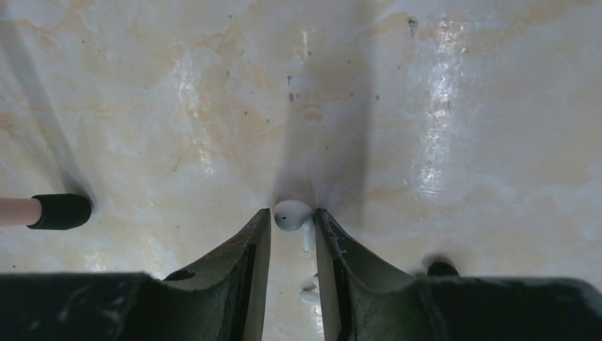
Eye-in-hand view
Operator: Depth estimate for point (431, 28), please.
Robot: 4.3 inches.
Operator: Depth estimate for point (325, 299), please.
Robot: 4.1 inches.
Operator: Depth estimate for point (282, 256), please.
Robot: 6.6 inches.
Operator: Depth estimate for point (244, 273), please.
Robot: 3.1 inches.
Operator: Depth estimate for point (515, 40), please.
Robot: 4.1 inches.
Operator: Depth estimate for point (348, 20), please.
Robot: 4.4 inches.
